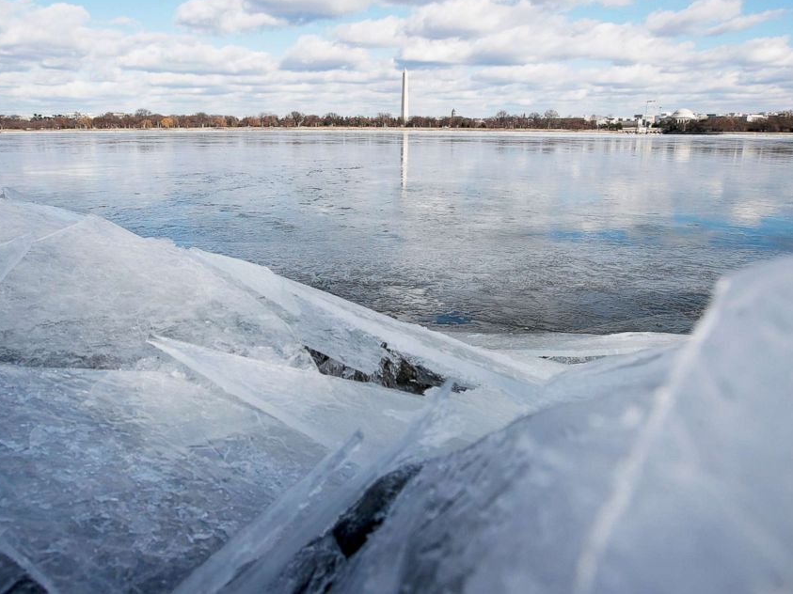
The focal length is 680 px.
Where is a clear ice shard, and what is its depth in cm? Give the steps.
Position in the image: (379, 335)
Edges: (196, 256), (540, 382)
Apparent span = sqrt((540 - 196)^2 + (382 - 256)^2) = 366 px
Physical span: about 79.0 cm
Distance = focal length * physical span / apparent span = 680 * 79.0 / 366 = 146.8 cm
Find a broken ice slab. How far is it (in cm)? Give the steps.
Position in the image: (338, 400)
Edges: (151, 341), (524, 412)
Apparent span = sqrt((524 - 151)^2 + (412 - 341)^2) = 380 px
Physical span: about 65.8 cm
Distance = focal length * physical span / apparent span = 680 * 65.8 / 380 = 117.7 cm
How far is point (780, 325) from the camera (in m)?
0.578
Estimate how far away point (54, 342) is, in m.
1.303
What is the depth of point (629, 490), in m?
0.560
